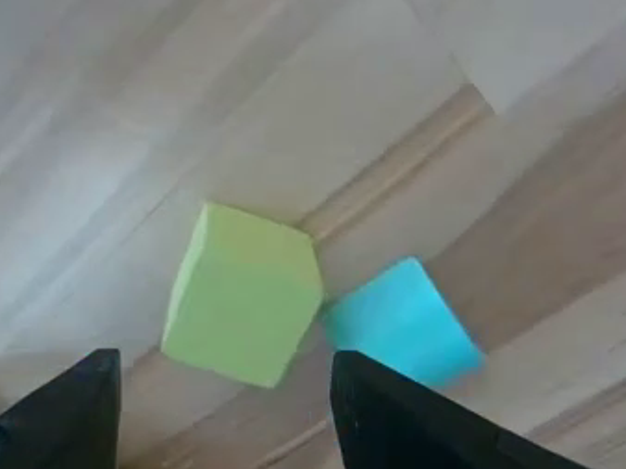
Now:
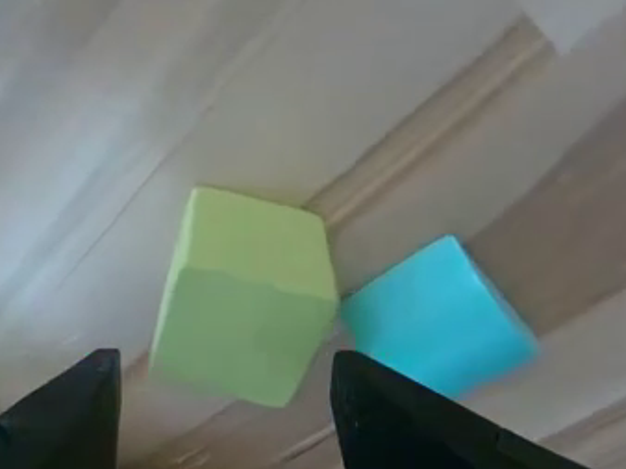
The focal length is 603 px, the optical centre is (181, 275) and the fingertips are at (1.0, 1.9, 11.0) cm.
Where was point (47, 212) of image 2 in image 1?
[78, 217]
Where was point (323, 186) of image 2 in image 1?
[311, 209]
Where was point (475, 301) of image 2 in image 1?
[435, 313]
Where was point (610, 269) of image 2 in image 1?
[540, 295]
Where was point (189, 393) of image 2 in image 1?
[180, 395]
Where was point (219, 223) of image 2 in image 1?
[226, 234]
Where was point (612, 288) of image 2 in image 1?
[543, 311]
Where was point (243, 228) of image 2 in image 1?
[248, 234]
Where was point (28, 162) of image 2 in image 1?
[67, 173]
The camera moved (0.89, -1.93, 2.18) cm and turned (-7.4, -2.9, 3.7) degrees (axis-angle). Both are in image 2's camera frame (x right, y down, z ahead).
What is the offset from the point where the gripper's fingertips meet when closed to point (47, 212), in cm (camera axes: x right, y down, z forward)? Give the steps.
Match in image 1: (78, 217)
Lens distortion: small
Without the rotation = (78, 217) rotated by (7.4, 2.9, -3.7) degrees = (101, 144)
Shift in y = 144 - 212 = -68 px
Pixels from centre = 144 - 275 = -131 px
Depth = (focal length * move down - pixels from centre * move ahead) / shift = (603 * (-1.93) - (-131) * 2.18) / (-68) = (-1163.79 - (-285.58)) / (-68) = -878.21 / (-68) = 12.9 cm
Right of the camera = (x - centre x) * depth / focal length = (47 - 181) * 12.9 / 603 = -2.9 cm
Down from the camera = (y - centre y) * depth / focal length = (212 - 275) * 12.9 / 603 = -1.3 cm
Offset = (right, down, depth) - fingertips = (-2.9, -1.3, 12.9) - (1.0, 1.9, 11.0) = (-3.9, -3.2, 1.9) cm
If I closed now, would that point be between the fingertips? no
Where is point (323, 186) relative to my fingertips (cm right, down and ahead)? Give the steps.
Match in image 1: (311, 209)
Lens distortion: small
Without the rotation = (311, 209) rotated by (7.4, 2.9, -3.7) degrees = (340, 118)
Shift in y = 118 - 186 = -68 px
Pixels from centre = 118 - 275 = -157 px
Depth = (focal length * move down - pixels from centre * move ahead) / shift = (603 * (-1.93) - (-157) * 2.18) / (-68) = (-1163.79 - (-342.26)) / (-68) = -821.53 / (-68) = 12.1 cm
Right of the camera = (x - centre x) * depth / focal length = (323 - 181) * 12.1 / 603 = 2.8 cm
Down from the camera = (y - centre y) * depth / focal length = (186 - 275) * 12.1 / 603 = -1.8 cm
Offset = (right, down, depth) - fingertips = (2.8, -1.8, 12.1) - (1.0, 1.9, 11.0) = (1.8, -3.7, 1.1) cm
If I closed now, would that point be between the fingertips? no
